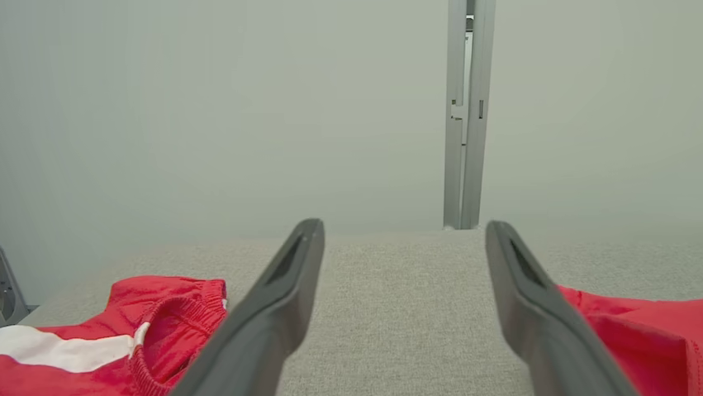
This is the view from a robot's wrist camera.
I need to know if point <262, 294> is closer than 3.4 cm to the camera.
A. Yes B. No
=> B
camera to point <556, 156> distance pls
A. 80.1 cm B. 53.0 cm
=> A
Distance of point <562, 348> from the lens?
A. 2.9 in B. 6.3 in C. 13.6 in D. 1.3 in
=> A
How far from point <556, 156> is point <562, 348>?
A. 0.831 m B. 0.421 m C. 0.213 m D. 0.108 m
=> A
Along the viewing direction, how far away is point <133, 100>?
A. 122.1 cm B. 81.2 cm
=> B
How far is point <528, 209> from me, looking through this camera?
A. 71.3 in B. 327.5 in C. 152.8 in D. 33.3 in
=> D
